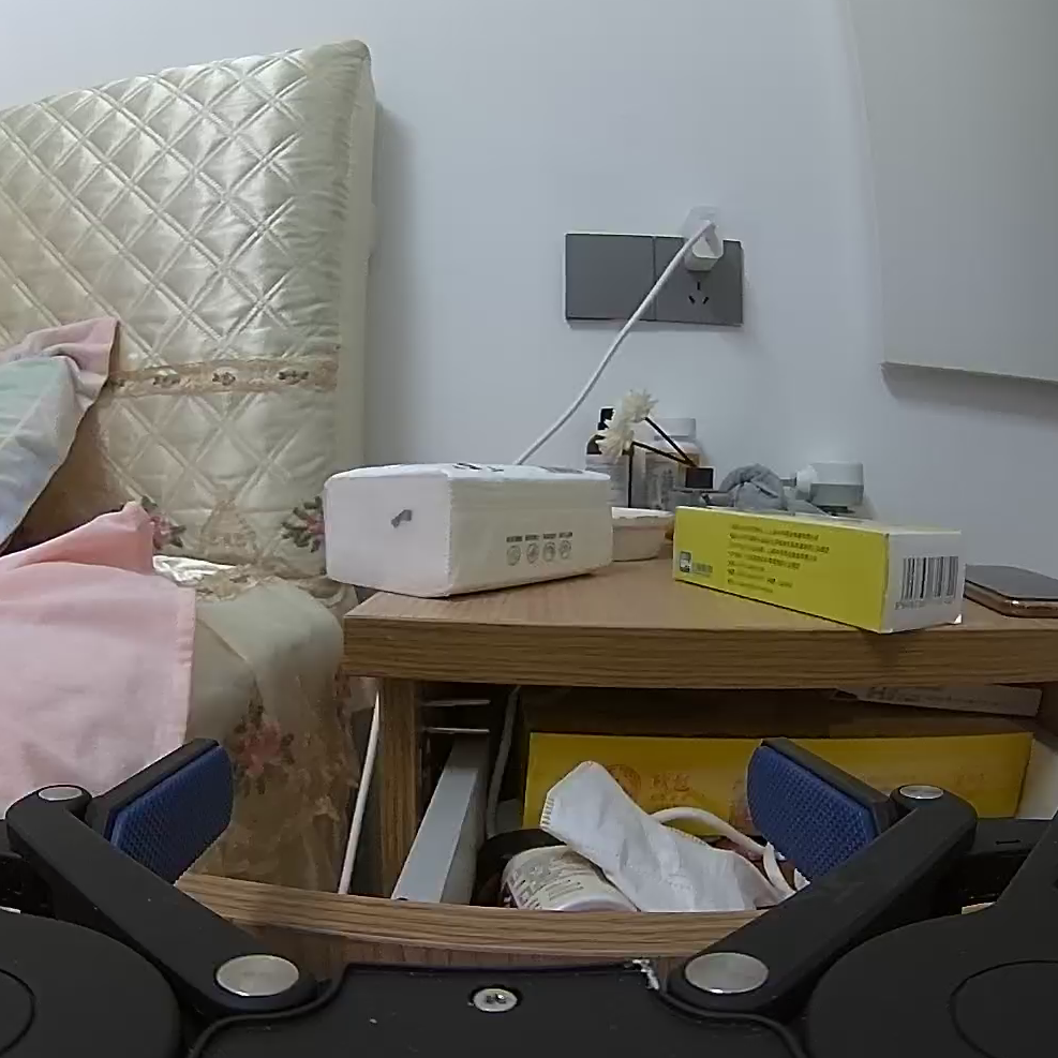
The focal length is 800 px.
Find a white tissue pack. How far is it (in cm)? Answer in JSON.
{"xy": [464, 529], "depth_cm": 34.6}
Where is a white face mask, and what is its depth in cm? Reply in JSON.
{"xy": [635, 833], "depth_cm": 30.3}
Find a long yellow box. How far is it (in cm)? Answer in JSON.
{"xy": [814, 563], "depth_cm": 31.6}
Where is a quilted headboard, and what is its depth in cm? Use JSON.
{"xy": [79, 258], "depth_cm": 61.5}
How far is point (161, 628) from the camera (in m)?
0.373
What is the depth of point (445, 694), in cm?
36.9
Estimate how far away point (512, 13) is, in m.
0.691
